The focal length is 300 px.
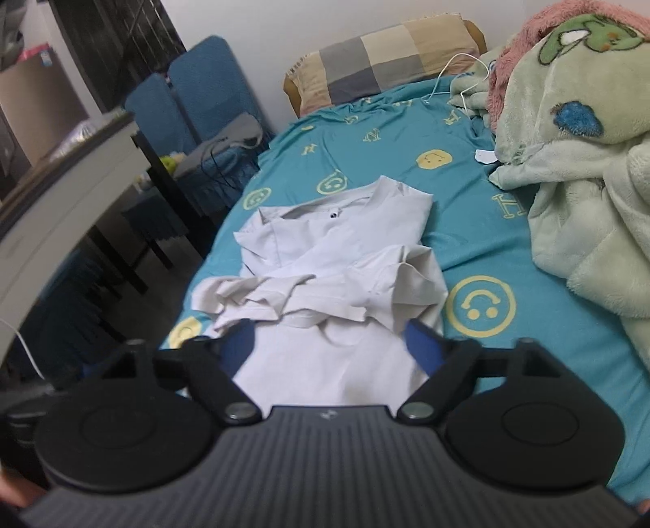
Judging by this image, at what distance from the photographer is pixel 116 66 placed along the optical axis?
1275mm

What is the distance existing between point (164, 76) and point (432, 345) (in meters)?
1.806

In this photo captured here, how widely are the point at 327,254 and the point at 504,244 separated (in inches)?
8.77

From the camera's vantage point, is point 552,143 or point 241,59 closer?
point 552,143

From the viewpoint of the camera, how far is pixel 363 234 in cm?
38.2

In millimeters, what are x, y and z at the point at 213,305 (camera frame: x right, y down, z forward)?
(-142, 63, 344)

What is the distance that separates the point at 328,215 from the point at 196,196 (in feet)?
3.154

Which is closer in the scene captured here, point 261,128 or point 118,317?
point 261,128

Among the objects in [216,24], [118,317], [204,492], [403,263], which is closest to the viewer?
[204,492]

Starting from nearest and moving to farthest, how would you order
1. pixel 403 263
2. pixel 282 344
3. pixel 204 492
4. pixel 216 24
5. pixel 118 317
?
pixel 204 492
pixel 403 263
pixel 282 344
pixel 216 24
pixel 118 317

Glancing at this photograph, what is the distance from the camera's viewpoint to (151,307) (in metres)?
1.370

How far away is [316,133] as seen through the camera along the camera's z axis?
0.847 m

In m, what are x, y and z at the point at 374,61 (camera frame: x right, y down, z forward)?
(0.152, -0.672, 0.899)

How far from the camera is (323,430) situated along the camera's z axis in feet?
0.167

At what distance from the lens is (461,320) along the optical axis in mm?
280

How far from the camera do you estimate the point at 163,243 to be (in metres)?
1.704

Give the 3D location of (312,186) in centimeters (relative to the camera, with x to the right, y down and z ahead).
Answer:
(-3.8, -13.7, 60.8)

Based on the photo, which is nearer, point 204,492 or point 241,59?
point 204,492

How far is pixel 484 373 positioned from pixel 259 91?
1.533 meters

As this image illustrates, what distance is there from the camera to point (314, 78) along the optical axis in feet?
3.316

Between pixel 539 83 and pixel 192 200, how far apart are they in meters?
1.295

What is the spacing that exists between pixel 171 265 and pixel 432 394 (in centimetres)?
177.0

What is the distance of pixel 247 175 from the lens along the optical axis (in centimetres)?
116.4
